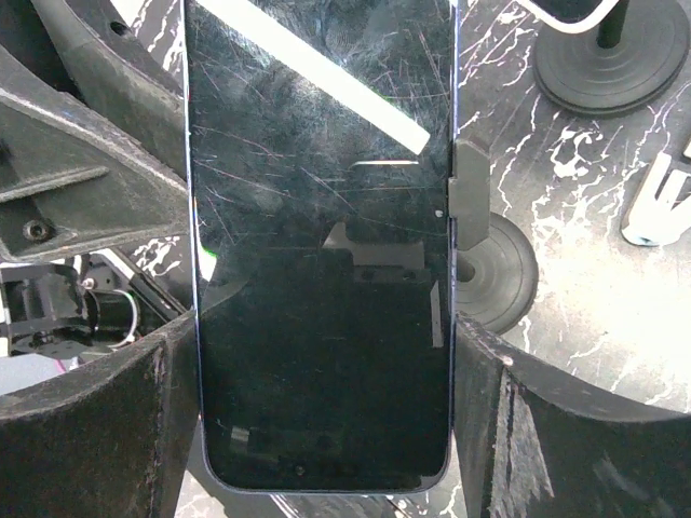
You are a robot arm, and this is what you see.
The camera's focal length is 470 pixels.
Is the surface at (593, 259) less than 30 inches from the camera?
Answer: Yes.
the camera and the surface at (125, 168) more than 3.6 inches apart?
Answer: Yes.
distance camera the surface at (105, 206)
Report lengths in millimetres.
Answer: Around 150 millimetres.
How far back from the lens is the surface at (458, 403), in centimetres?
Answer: Around 12.5 centimetres.
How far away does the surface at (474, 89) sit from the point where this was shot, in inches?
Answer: Around 16.6 inches.
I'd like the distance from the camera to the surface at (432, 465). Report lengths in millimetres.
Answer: Around 126 millimetres.
